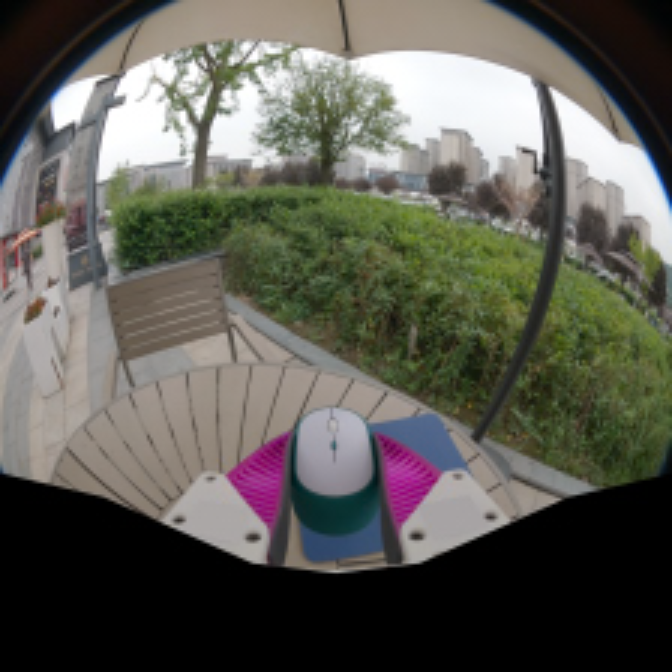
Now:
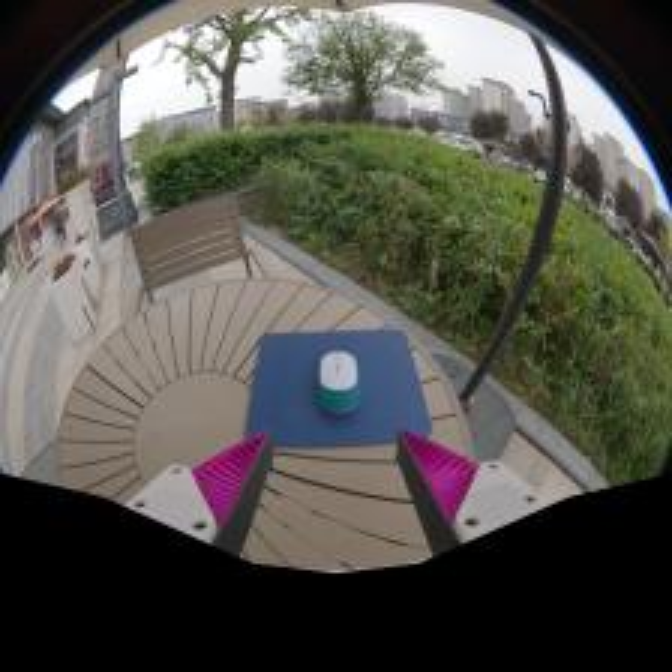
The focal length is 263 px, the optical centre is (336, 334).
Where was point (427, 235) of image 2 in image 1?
[403, 301]
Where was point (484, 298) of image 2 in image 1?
[466, 360]
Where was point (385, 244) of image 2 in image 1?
[361, 313]
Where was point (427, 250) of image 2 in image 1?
[404, 317]
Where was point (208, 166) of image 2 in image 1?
[179, 225]
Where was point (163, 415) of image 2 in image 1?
hidden
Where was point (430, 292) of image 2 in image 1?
[410, 359]
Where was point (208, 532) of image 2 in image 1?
on the gripper
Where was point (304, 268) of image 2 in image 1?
[278, 340]
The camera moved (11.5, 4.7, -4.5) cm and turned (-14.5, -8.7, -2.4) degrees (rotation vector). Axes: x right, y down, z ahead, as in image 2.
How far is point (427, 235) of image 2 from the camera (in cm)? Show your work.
Match in image 1: (403, 301)
Lens distortion: too large to triangulate
Depth ≈ 151.5 cm
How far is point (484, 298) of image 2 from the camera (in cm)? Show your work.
Match in image 1: (466, 360)
Lens distortion: too large to triangulate
Depth ≈ 126.7 cm
